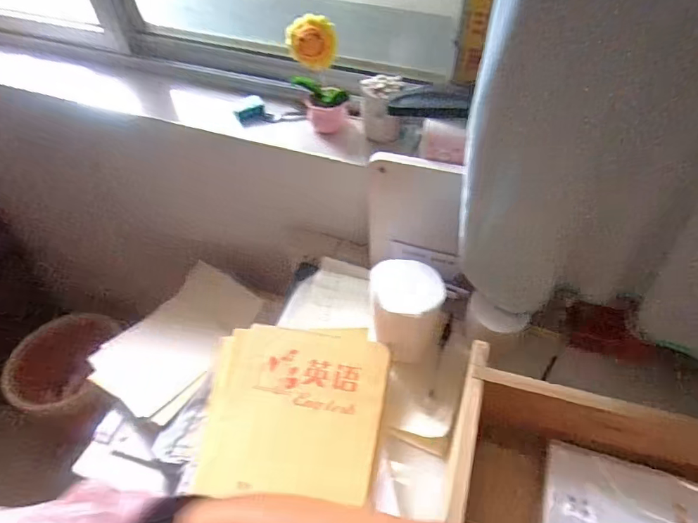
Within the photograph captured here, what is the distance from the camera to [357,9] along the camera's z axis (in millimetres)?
716

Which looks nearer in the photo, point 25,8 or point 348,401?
point 348,401

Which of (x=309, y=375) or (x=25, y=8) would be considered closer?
(x=309, y=375)

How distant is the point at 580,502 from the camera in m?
0.46

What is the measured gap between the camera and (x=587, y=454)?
1.559 ft

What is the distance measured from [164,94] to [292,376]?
610mm

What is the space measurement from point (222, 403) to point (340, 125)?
1.375 ft

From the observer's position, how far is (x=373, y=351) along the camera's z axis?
56.9 cm

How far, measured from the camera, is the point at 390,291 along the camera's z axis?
540mm

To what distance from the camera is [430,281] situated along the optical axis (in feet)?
1.78

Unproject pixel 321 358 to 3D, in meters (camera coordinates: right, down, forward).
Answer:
(-0.033, 0.121, 0.574)

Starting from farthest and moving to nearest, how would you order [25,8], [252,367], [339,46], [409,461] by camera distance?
[25,8], [339,46], [252,367], [409,461]

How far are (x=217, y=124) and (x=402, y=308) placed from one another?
652 mm

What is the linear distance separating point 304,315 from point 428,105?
333mm

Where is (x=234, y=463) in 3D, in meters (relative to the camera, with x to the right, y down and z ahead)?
(-0.128, 0.229, 0.529)

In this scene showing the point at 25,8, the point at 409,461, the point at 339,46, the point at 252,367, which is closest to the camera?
the point at 409,461

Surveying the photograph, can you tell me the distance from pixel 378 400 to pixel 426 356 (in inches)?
3.62

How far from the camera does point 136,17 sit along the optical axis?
2.615 feet

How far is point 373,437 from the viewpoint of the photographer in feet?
1.69

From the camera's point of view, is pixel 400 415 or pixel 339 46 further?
pixel 339 46

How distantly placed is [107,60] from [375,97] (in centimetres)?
50.3

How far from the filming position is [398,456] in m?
0.52

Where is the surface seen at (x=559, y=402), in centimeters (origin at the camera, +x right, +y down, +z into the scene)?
(23.7, 15.9, 50.0)
